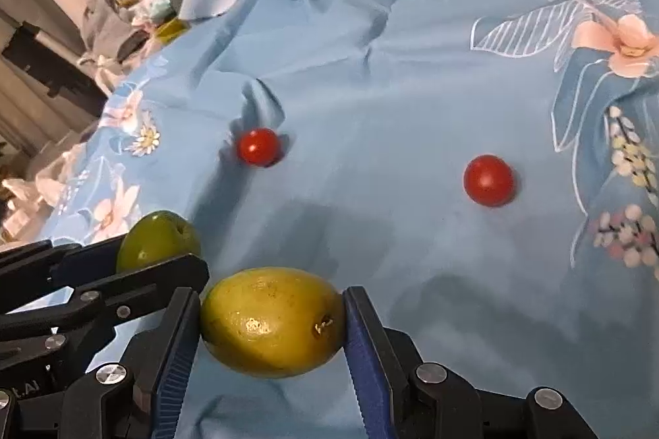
depth to the green oval fruit at column 267, row 321: 10.1 centimeters.
distance camera to the blue sheet at column 399, row 62: 29.0 centimeters.
line length the green oval fruit at column 267, row 321 to the blue sheet at column 399, row 62: 25.1 centimeters.
